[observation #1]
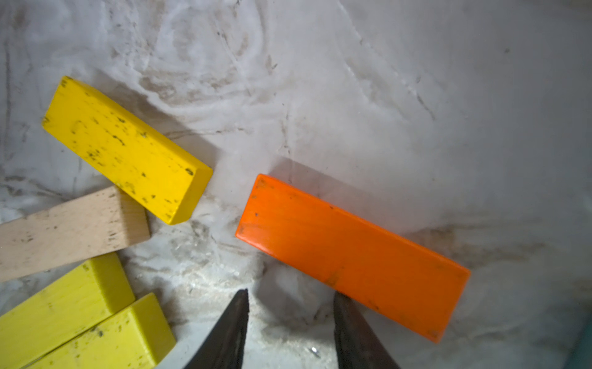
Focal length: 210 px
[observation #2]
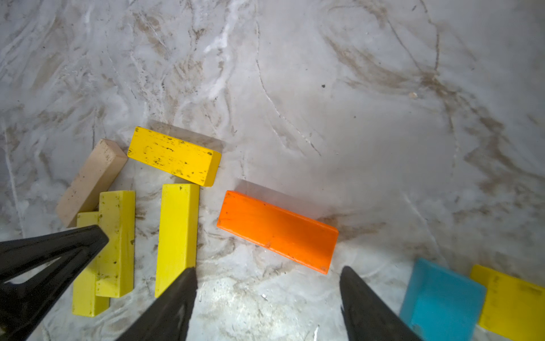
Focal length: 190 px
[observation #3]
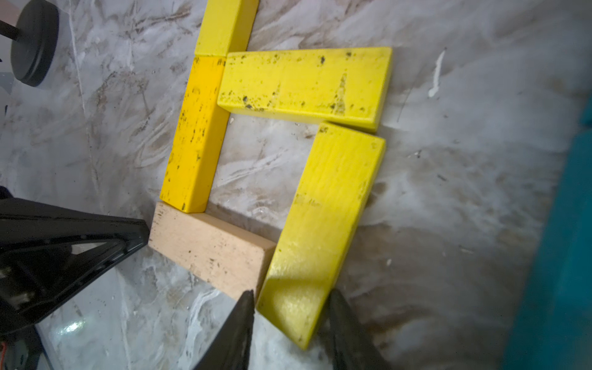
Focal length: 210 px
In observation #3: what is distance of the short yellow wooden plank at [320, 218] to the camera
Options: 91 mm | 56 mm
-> 91 mm
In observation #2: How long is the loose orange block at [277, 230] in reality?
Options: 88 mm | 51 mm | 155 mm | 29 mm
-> 88 mm
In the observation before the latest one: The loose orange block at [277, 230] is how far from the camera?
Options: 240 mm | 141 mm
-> 141 mm
